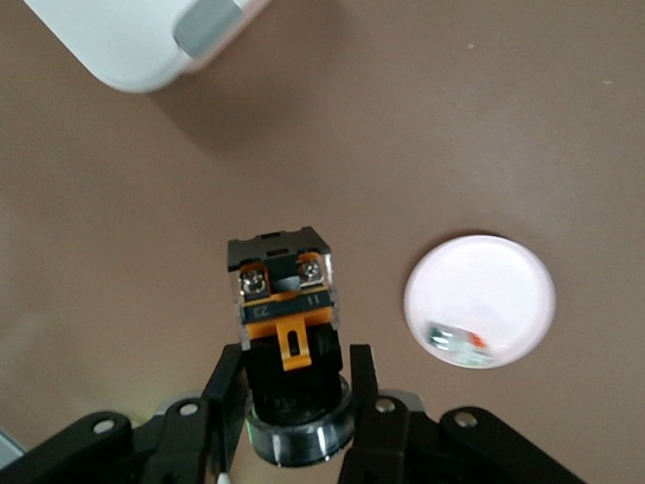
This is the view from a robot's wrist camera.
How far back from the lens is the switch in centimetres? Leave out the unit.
13.5
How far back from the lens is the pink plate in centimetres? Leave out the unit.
60.5
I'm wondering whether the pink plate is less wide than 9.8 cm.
No
